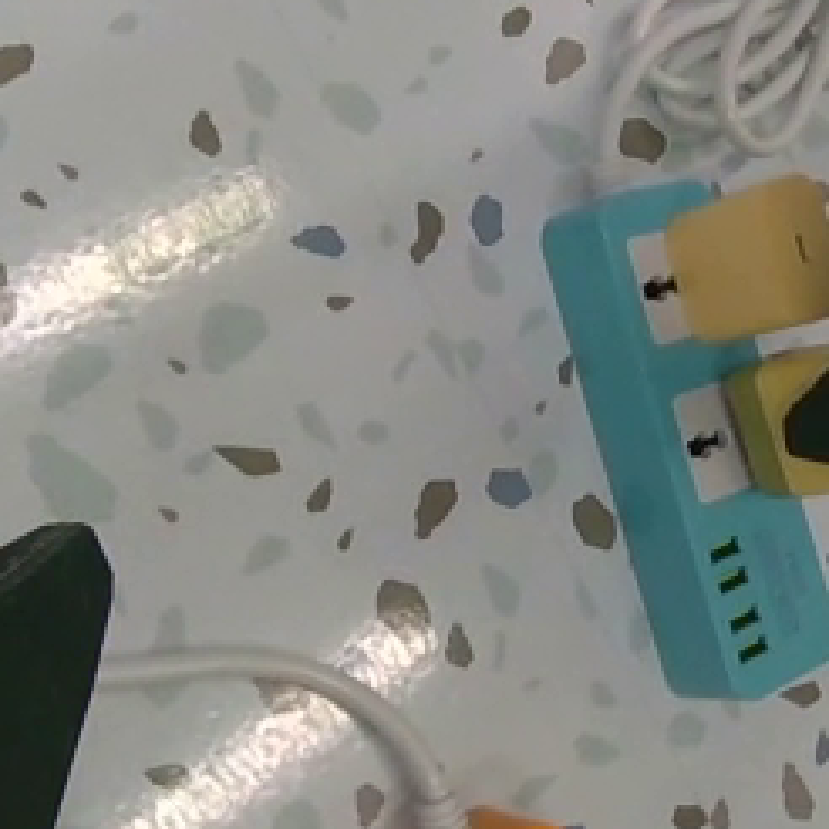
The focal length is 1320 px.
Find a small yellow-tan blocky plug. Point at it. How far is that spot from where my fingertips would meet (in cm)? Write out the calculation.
Where the fingertips would meet: pixel (481, 548), depth ≈ 14.8 cm
Small yellow-tan blocky plug: pixel (753, 254), depth ≈ 37.7 cm
Ahead = object depth − fingertip depth = 37.7 − 14.8 = 22.9 cm
Right of the fingertips ≈ 6.5 cm
Down from the fingertips ≈ -4.6 cm
Total distance = √(ahead² + right² + down²) = √(22.9² + 6.5² + (-4.6)²) = 24.2 cm
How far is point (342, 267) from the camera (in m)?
0.373
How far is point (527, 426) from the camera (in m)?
0.401
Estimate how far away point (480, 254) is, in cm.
40.1
